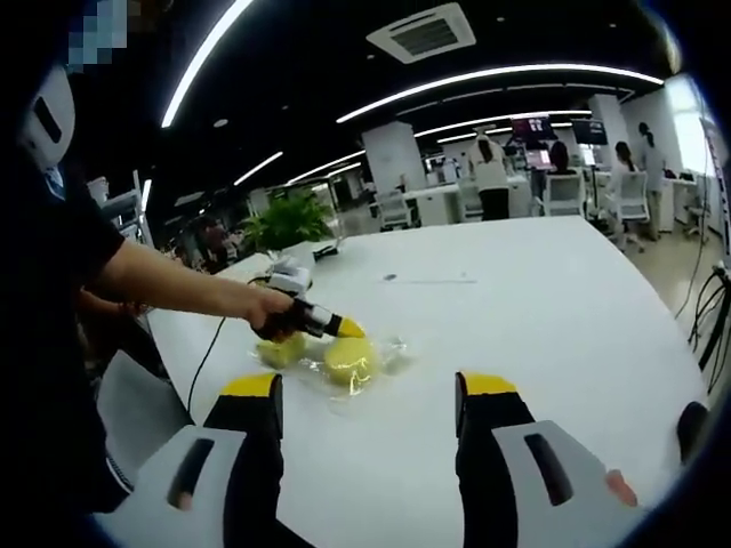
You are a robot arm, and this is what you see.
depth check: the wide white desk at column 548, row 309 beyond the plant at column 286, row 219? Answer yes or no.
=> No.
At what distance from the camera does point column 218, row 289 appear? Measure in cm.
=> Somewhere near 31.4 cm.
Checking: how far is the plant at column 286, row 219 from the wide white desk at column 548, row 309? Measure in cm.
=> Straight line: 85.7 cm.
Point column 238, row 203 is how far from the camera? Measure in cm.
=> Point column 238, row 203 sits about 479.9 cm away.
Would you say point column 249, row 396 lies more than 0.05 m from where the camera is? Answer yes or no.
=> Yes.
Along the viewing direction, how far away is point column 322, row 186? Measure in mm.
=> About 5268 mm from the camera.
